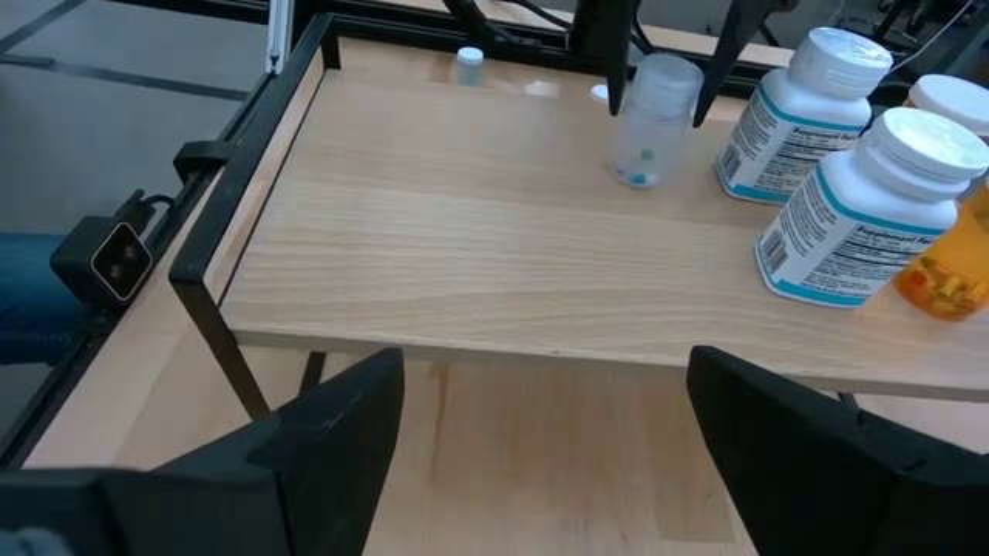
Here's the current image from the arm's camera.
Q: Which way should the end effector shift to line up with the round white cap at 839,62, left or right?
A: right
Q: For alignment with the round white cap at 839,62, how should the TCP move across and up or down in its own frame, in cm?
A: right by 14.2 cm and up by 6.9 cm
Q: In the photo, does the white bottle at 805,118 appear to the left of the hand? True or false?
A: false
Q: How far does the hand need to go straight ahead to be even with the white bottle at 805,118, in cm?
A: approximately 15.3 cm
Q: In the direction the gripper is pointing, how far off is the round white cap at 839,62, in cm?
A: approximately 14.3 cm
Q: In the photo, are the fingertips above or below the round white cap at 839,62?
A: below
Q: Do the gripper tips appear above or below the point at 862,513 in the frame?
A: above
